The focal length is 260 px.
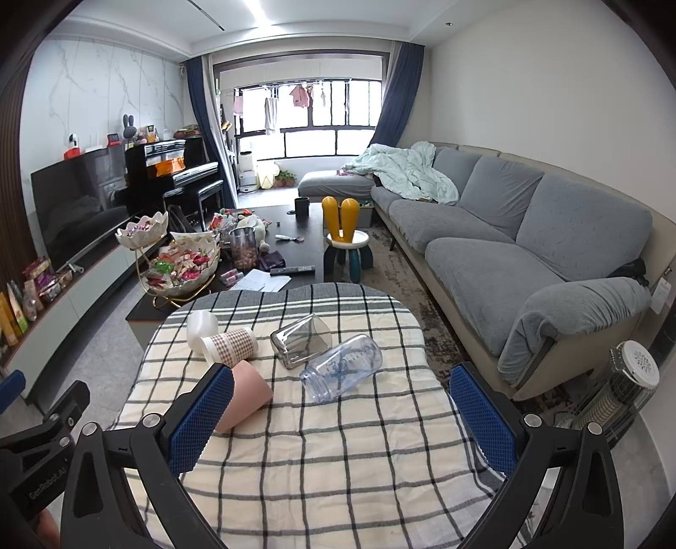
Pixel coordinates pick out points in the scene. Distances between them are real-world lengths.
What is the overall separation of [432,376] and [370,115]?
4.71m

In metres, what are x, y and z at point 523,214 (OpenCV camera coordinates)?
(1.063, -0.442, 1.203)

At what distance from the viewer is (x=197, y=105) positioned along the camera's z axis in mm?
2349

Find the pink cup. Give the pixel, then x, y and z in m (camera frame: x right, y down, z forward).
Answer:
[249, 397], at (-0.128, 0.149, 0.326)

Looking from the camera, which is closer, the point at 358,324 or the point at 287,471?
the point at 287,471

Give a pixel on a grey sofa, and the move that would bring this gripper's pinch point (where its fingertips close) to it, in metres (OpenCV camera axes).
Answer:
(528, 236), offset (1.000, -0.324, 0.985)

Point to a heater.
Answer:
(625, 388)

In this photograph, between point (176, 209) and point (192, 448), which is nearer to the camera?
point (192, 448)

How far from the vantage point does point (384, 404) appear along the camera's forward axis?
0.37m

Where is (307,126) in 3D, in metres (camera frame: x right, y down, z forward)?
(-0.601, -2.878, 3.898)

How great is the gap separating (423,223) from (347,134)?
148.77 inches

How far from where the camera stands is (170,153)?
208.7cm

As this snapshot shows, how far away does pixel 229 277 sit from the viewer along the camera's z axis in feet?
2.79

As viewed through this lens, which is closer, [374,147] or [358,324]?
[358,324]

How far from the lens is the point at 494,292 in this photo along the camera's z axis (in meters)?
0.76

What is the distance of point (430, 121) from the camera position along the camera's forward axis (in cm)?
275.0

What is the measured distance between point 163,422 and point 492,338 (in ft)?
2.67

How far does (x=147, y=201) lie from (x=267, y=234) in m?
1.71

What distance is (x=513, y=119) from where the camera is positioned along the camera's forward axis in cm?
134.6

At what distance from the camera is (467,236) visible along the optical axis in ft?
4.12
